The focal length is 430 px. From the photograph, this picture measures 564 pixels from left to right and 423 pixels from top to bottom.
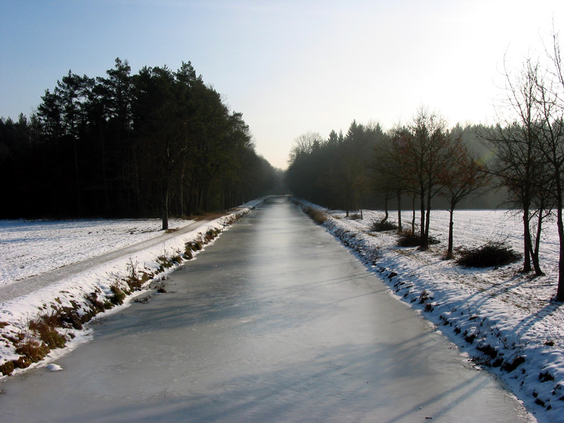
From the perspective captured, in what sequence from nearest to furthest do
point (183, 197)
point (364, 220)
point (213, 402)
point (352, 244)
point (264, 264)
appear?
point (213, 402)
point (264, 264)
point (352, 244)
point (364, 220)
point (183, 197)

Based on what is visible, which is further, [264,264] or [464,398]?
[264,264]

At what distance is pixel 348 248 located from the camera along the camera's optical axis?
22984mm

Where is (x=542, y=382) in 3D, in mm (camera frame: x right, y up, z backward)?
(3556, -2334, -5906)

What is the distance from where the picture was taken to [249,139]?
57.4 meters

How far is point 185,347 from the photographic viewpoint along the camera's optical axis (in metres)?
8.05

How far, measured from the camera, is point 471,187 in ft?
54.5

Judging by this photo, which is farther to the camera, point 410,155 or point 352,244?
point 352,244

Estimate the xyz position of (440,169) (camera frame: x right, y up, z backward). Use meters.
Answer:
(6.79, 1.79, -18.47)

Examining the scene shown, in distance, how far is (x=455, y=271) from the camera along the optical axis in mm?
13844

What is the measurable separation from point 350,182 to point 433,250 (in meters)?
26.1

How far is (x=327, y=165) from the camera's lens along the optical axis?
77438mm

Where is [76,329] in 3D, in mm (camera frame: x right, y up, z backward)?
(-4352, -2501, -9164)

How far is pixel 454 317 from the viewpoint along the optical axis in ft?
30.6

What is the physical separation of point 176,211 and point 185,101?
13265mm

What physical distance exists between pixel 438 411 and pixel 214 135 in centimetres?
3871

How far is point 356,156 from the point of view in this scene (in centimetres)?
5028

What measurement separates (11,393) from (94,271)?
22.5ft

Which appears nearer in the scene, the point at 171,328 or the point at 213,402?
the point at 213,402

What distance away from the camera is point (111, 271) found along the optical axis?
1298 cm

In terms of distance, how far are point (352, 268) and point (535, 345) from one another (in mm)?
10244

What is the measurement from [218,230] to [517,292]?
24210mm

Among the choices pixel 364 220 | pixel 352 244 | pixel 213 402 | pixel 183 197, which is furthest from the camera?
pixel 183 197
